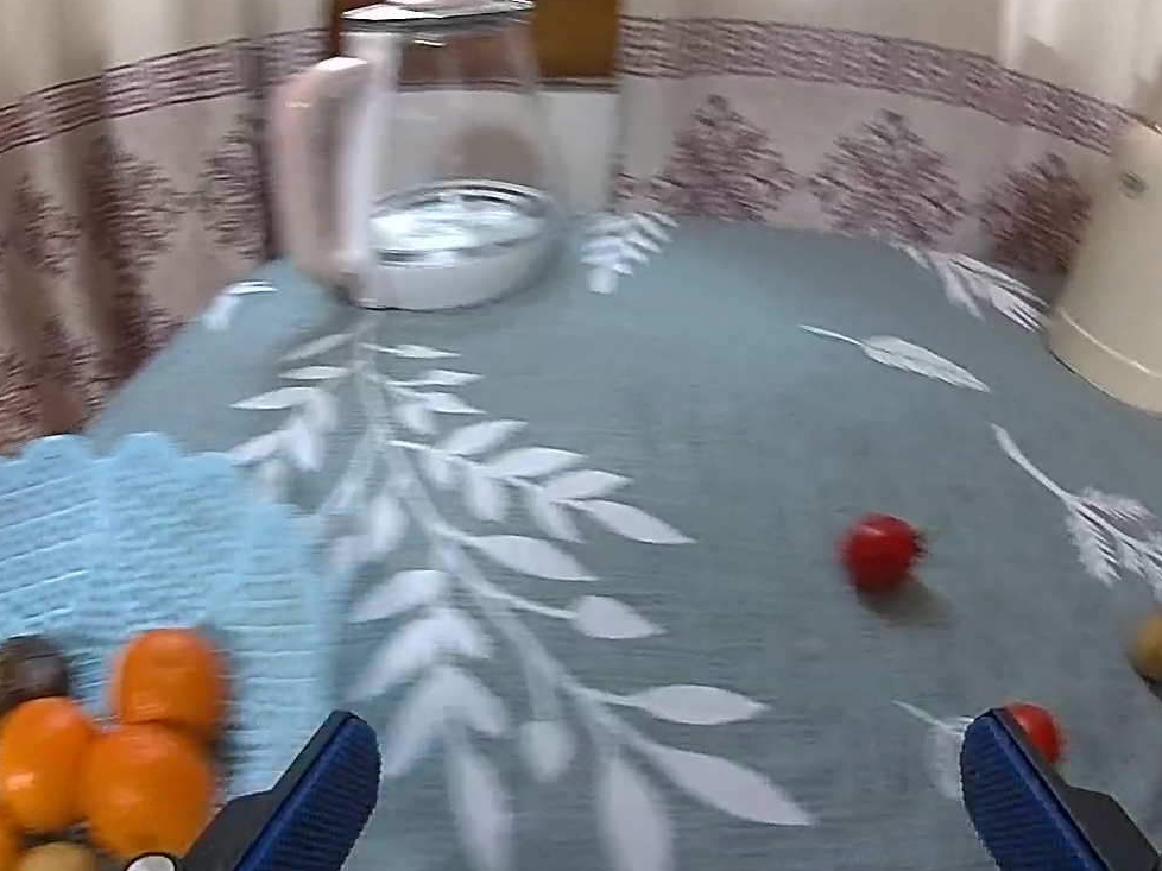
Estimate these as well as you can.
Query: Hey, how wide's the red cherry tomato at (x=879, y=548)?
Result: 0.028 m
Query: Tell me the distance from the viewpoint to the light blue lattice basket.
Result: 0.212 m
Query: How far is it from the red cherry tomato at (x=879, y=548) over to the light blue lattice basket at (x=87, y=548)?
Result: 0.302 m
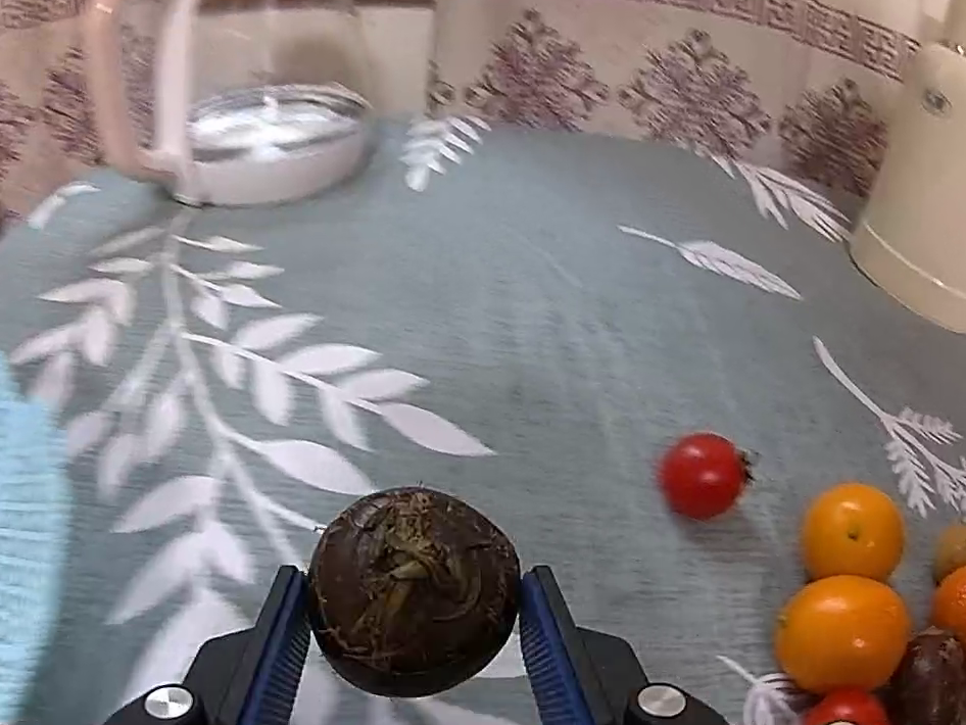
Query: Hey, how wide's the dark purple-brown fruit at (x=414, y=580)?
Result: 0.039 m
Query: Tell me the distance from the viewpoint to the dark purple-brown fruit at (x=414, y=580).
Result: 0.108 m
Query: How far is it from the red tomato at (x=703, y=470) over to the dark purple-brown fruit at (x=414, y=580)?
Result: 0.125 m
